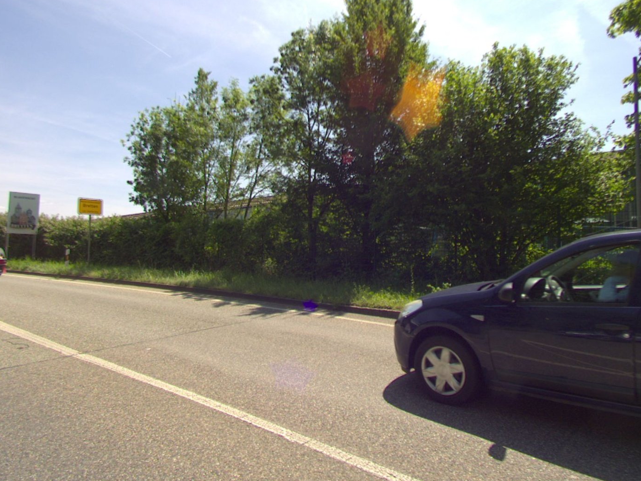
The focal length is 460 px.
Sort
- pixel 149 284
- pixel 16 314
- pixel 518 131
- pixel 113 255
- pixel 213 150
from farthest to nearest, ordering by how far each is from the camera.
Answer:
1. pixel 113 255
2. pixel 213 150
3. pixel 149 284
4. pixel 518 131
5. pixel 16 314

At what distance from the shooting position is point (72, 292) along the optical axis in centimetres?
1408

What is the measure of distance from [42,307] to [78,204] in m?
9.71

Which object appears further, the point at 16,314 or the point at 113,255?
the point at 113,255

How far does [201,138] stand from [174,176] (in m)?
3.13

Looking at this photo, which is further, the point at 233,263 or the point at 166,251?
the point at 166,251

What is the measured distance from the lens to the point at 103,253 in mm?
23154

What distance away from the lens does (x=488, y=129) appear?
10.4m

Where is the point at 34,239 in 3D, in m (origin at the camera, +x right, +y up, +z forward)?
(-16.76, 0.05, 27.24)

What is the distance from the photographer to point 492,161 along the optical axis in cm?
1135

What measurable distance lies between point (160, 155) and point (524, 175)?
56.5 ft

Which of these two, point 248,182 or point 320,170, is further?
point 248,182

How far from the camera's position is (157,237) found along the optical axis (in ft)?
67.0

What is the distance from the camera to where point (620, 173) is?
10.2 meters

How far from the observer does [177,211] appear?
19.9 metres

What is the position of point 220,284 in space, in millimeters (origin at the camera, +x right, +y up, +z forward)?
(-2781, -1182, 12909)

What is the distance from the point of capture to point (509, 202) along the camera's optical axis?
425 inches

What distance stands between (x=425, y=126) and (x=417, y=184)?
57.0 inches

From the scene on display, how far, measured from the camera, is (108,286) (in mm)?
15762

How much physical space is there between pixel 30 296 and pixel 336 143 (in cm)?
1064

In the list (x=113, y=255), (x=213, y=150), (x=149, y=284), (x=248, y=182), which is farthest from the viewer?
(x=113, y=255)

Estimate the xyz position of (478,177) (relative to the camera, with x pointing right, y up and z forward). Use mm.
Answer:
(3845, 1504, 11158)

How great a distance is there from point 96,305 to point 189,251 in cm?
790
